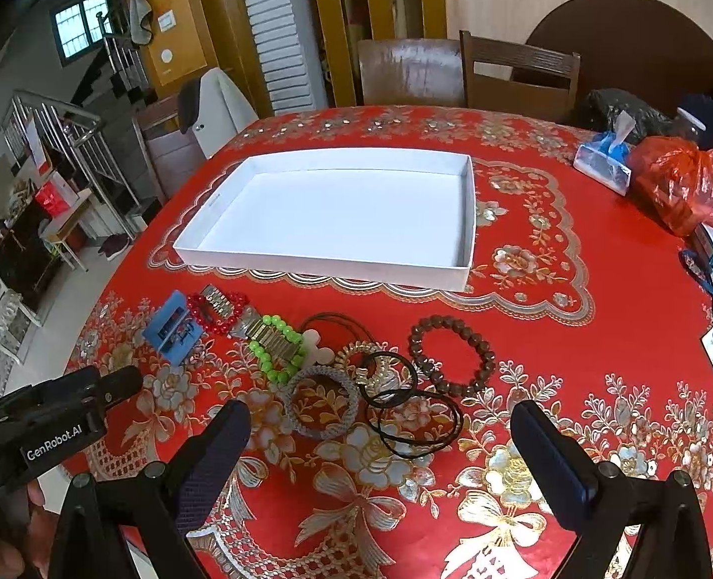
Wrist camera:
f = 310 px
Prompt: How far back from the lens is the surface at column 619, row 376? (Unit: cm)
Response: 18.8

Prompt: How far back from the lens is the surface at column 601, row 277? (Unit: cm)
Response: 25.4

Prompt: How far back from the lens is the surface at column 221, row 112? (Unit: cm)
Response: 80.2

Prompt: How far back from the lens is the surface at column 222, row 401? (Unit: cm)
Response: 23.5

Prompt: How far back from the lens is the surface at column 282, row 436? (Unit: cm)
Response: 21.1

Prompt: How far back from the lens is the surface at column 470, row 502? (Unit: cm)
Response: 16.0

